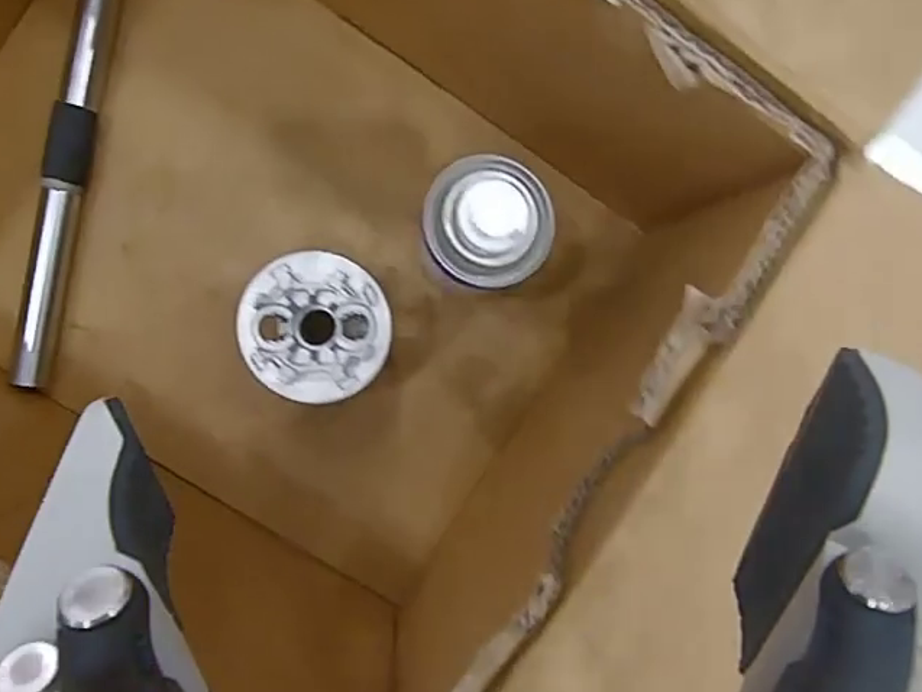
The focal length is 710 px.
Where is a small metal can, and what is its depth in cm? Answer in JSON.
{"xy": [485, 222], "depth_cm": 28.3}
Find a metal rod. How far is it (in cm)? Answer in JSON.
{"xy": [70, 148], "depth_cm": 30.0}
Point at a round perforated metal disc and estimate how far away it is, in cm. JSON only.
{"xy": [311, 327], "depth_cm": 28.3}
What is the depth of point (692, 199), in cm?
27.2
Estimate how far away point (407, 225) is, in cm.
33.3
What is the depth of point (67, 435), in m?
0.302
